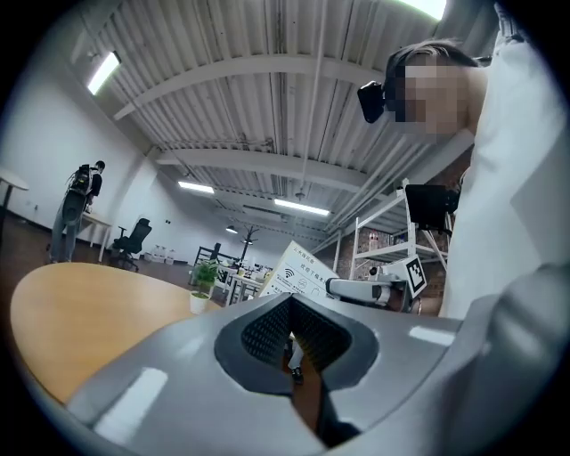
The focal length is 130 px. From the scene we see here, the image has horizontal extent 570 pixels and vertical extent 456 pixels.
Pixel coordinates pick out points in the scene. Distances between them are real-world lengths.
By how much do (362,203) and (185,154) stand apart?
14.370 ft

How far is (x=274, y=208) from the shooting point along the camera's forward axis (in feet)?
14.05

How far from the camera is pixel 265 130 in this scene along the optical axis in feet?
6.45

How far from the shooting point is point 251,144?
2258 mm

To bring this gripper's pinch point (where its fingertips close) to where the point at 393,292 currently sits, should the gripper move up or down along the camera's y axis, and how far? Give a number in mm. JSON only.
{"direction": "down", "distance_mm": 55}

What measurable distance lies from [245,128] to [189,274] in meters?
4.34

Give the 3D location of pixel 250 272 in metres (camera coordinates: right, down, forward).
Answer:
(-0.701, 0.892, 2.464)

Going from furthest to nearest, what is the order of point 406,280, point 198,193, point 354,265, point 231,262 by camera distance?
1. point 198,193
2. point 231,262
3. point 354,265
4. point 406,280

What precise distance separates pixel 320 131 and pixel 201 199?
5176 millimetres

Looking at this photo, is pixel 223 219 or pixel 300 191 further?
pixel 223 219

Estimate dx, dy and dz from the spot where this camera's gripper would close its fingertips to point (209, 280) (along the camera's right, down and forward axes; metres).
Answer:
(-0.417, 0.238, 0.514)

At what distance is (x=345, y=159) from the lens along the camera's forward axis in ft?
7.31

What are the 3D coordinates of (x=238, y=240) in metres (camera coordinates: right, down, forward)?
(-1.881, 0.541, 4.979)

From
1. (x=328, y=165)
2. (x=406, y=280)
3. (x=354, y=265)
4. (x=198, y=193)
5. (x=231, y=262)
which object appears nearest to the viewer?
(x=406, y=280)

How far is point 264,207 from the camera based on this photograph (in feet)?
14.05

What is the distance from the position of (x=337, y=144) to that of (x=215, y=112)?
2.11 meters

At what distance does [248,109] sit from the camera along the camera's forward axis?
63.60 inches

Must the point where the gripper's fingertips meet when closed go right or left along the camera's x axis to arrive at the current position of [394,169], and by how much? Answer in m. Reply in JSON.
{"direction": "right", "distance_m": 1.629}

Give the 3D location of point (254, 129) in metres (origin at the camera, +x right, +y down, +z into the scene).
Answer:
(-0.563, -1.664, 1.981)

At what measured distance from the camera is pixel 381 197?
7.942ft

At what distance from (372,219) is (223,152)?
304.0cm

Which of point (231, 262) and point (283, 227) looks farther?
point (283, 227)

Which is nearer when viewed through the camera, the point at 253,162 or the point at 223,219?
the point at 253,162

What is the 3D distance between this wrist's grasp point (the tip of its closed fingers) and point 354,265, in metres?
1.99

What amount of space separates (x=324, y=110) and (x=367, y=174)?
1.49 m

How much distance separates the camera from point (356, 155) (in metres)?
2.06

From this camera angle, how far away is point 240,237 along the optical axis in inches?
196.93
